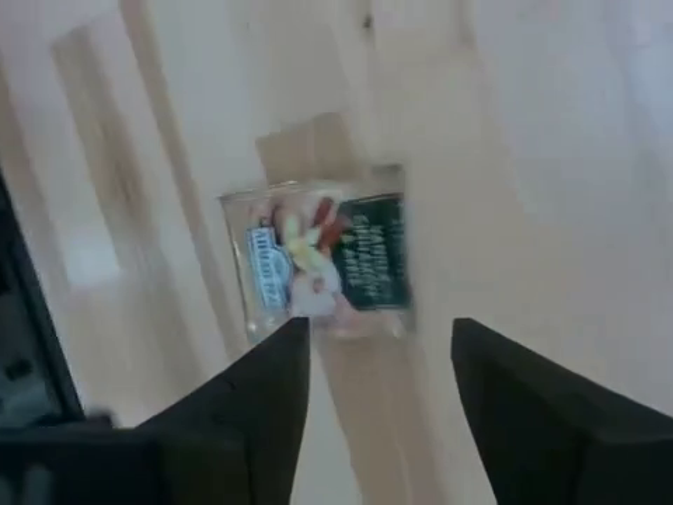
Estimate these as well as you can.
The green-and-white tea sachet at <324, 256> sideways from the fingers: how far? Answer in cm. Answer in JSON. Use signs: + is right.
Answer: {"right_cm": -1.6}
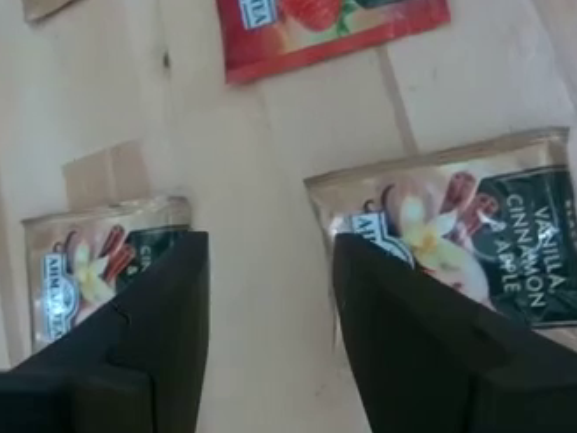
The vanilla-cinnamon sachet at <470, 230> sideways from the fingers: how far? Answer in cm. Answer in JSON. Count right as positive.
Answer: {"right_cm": 6.2}
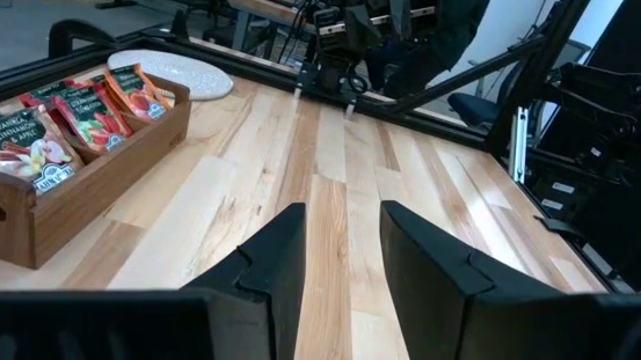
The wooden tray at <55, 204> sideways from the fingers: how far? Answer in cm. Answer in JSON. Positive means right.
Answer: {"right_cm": -18.1}
